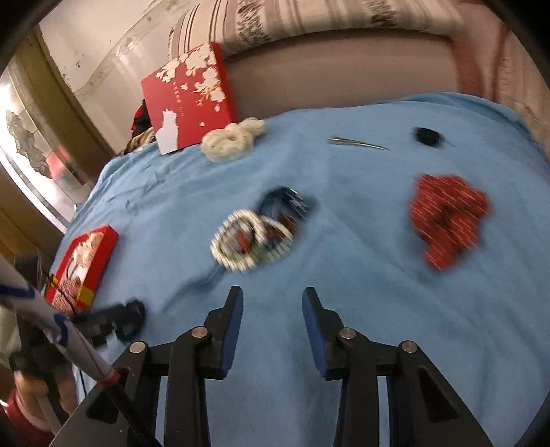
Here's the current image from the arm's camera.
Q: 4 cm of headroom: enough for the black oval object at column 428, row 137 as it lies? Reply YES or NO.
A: YES
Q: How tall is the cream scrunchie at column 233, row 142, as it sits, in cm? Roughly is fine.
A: Approx. 3 cm
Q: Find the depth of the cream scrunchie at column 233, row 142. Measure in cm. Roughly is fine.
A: Approx. 33 cm
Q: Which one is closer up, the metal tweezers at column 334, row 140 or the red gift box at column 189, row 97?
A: The metal tweezers
